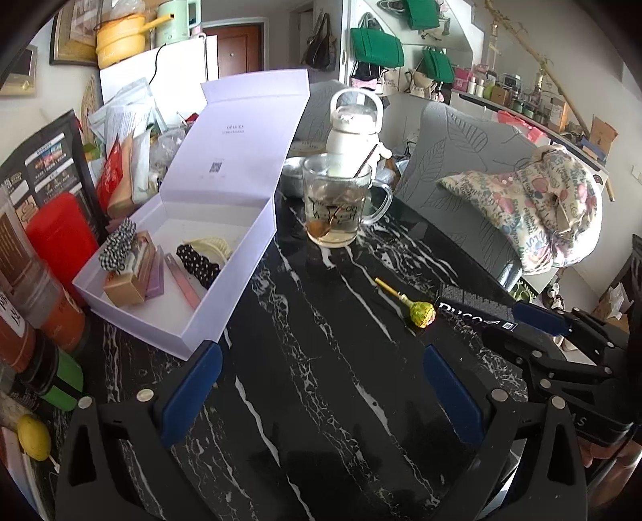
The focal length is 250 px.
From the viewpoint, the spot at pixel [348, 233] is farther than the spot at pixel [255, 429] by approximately 0.149 metres.
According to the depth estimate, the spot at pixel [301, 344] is 0.237 metres from the camera.
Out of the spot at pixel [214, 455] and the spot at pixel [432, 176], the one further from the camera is the spot at pixel [432, 176].
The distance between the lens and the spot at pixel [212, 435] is 0.165 metres.
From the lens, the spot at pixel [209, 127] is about 0.366 metres away.
